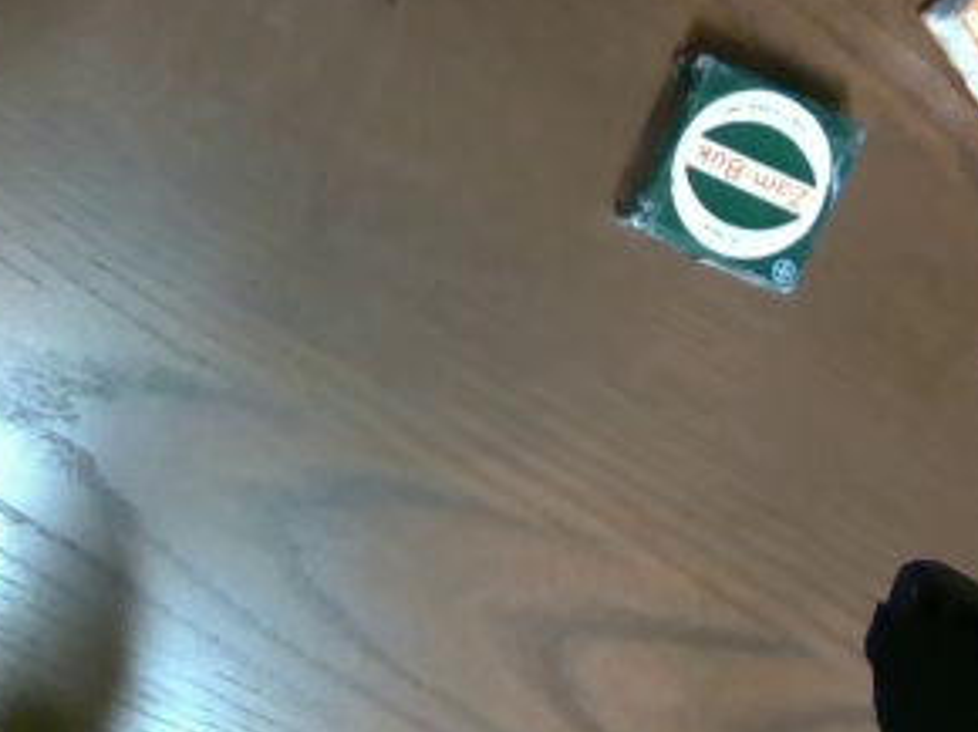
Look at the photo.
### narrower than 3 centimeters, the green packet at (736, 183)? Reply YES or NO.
NO.

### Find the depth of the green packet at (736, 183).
About 0.363 meters.

